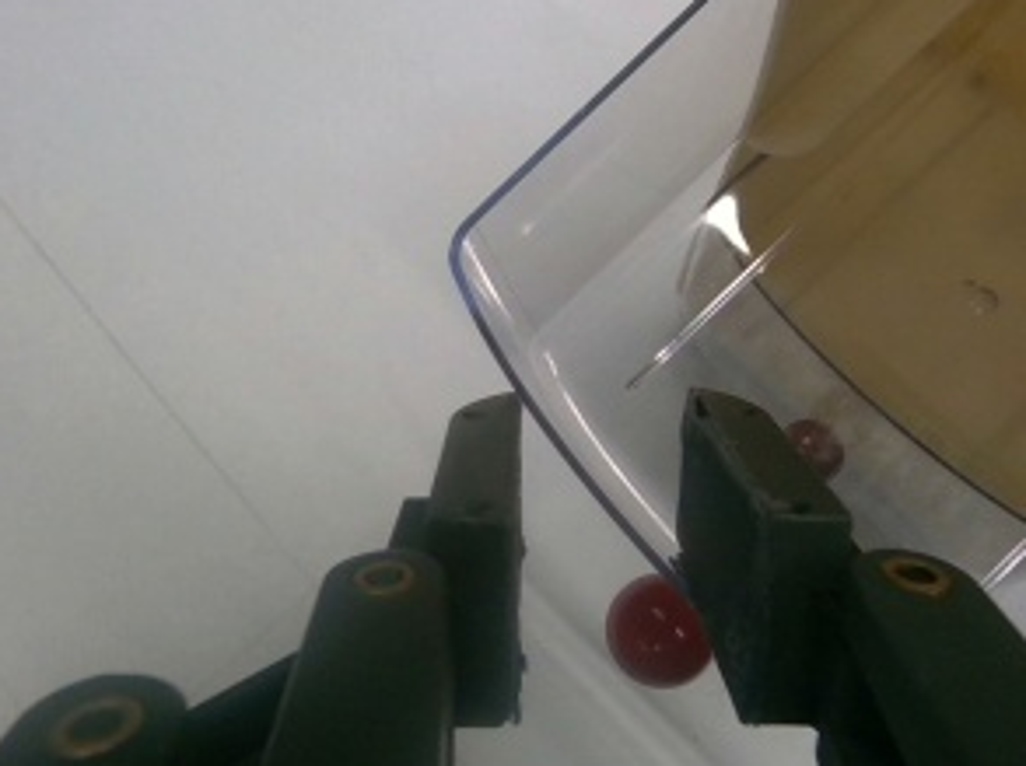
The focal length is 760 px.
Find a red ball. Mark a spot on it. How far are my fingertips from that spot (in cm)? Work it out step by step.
Where the fingertips would meet: at (594, 470), depth ≈ 11.2 cm
Red ball: at (656, 631), depth ≈ 9.4 cm
Forward = object depth - fingertip depth = 9.4 - 11.2 = -1.8 cm
Right of the fingertips ≈ 0.6 cm
Down from the fingertips ≈ 1.9 cm
Distance = sqrt(forward^2 + right^2 + down^2) = sqrt((-1.8)^2 + 0.6^2 + 1.9^2) = 2.7 cm
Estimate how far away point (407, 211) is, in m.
0.283
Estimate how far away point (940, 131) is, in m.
0.261
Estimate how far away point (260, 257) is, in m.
0.279
